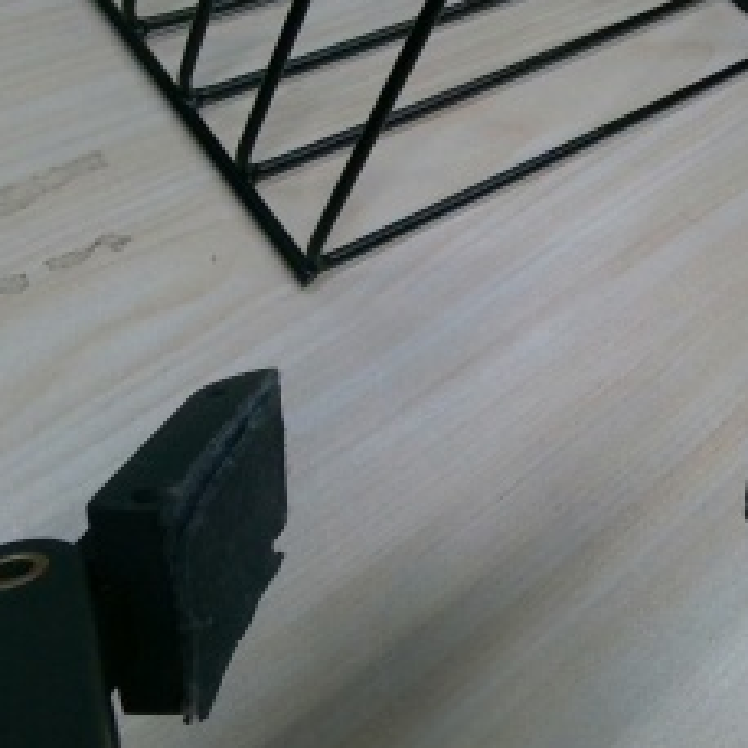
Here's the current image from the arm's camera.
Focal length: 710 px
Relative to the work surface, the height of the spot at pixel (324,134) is 0 in.
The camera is 6 in above the work surface.
